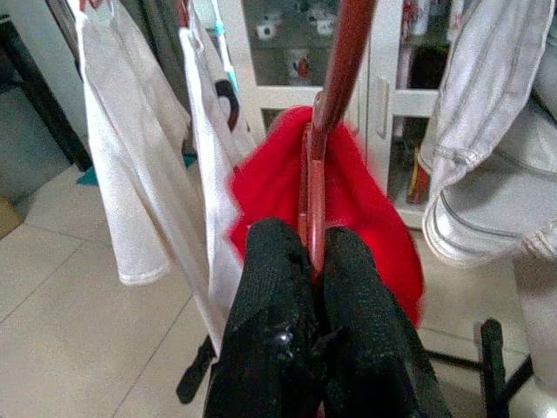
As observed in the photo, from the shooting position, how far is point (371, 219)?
0.14 m

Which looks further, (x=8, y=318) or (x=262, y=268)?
(x=8, y=318)

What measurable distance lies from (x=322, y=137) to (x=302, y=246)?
0.100 ft

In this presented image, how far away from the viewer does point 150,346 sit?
0.96 m

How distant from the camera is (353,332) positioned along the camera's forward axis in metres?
0.06

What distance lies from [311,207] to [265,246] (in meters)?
0.02

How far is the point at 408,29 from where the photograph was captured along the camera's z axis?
0.76 meters

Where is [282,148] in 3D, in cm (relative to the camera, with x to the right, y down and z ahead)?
(0.1, -2.2, 14.0)

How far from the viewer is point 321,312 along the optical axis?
0.235 ft

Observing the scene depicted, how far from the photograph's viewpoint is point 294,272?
2.73 inches

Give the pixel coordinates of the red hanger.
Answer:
(335, 97)

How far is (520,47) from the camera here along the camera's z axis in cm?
29.1

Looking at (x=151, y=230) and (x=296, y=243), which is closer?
(x=296, y=243)

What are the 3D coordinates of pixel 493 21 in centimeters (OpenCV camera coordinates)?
(17.6, -15.1, 28.8)

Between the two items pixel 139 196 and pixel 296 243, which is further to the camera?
pixel 139 196

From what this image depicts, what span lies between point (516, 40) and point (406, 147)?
711 mm

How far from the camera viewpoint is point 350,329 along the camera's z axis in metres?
0.06

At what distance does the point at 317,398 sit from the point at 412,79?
0.88 meters
